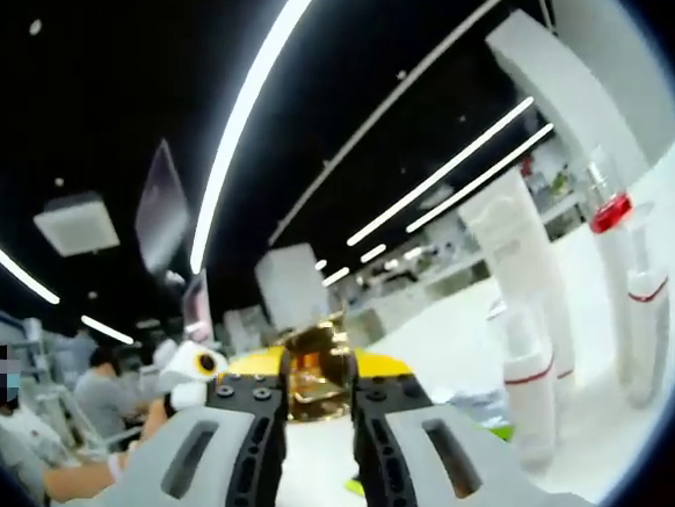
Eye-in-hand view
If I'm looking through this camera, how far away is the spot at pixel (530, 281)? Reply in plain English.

The range from the camera to the spot at pixel (530, 281) is 12.9 centimeters.

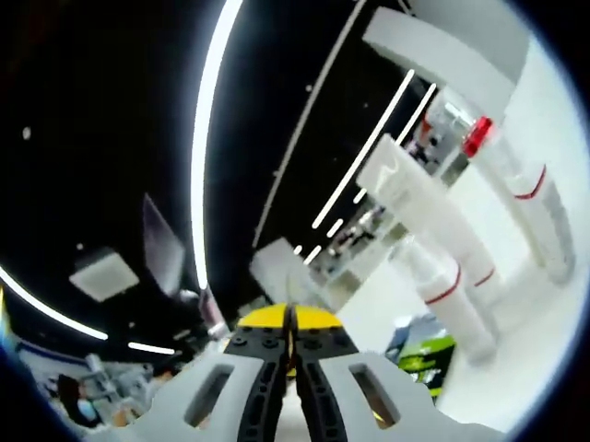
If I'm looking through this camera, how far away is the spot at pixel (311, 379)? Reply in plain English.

The range from the camera to the spot at pixel (311, 379) is 4.8 centimeters.

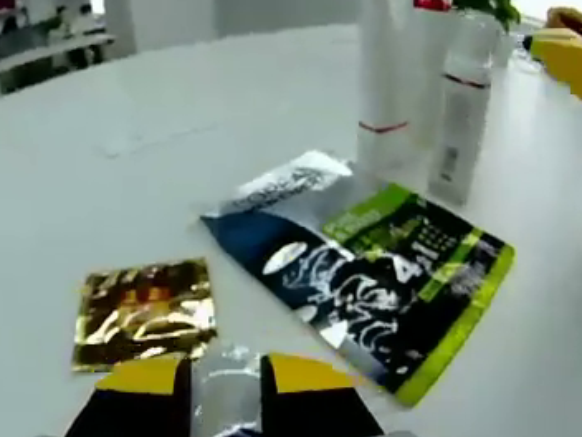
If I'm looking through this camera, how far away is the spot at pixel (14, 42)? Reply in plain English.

The range from the camera to the spot at pixel (14, 42) is 234.6 centimeters.

